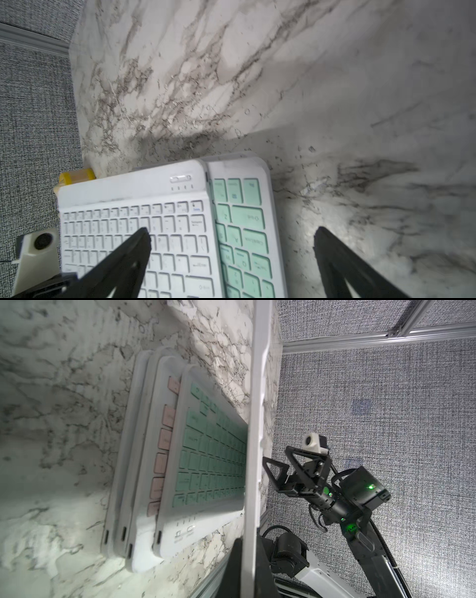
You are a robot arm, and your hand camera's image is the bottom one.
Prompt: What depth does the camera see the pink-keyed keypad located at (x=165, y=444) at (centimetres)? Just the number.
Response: 11.7

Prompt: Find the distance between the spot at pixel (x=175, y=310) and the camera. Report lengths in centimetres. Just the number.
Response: 15.5

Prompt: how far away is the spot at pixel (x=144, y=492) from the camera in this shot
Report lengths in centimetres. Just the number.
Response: 10.5

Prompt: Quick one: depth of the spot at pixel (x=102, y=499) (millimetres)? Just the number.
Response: 111

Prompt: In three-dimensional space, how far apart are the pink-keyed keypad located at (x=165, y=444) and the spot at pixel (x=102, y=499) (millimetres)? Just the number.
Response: 52

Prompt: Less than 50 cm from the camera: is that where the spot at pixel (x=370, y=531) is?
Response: Yep.

